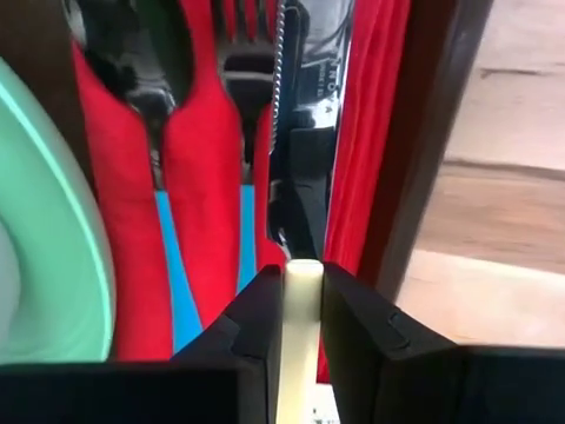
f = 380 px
Operator: What distance separates the surface at (59, 229) from the camera (mm)? Roughly is fine.
Robot: The depth is 172 mm.
Operator: From this vantage point, how far off is the surface at (350, 290) (mm)? Roughly is fine.
Robot: Roughly 85 mm.
Operator: Camera distance of the surface at (147, 209) (mm)? Roughly is fine.
Robot: 162 mm, roughly.
Operator: Where along the depth axis is the surface at (514, 40), counting from the camera (mm)? Roughly is fine.
Robot: The depth is 127 mm.
Operator: Figure out whether the surface at (59, 252) or the surface at (97, 90) is nearer the camera.
Robot: The surface at (97, 90) is closer.
Operator: distance from camera to the surface at (550, 63) (mm)? Roughly is fine.
Robot: Estimated at 128 mm.
Operator: how far the surface at (514, 40) from the surface at (550, 63)
Answer in mm. Roughly is fine.
Robot: Approximately 14 mm.
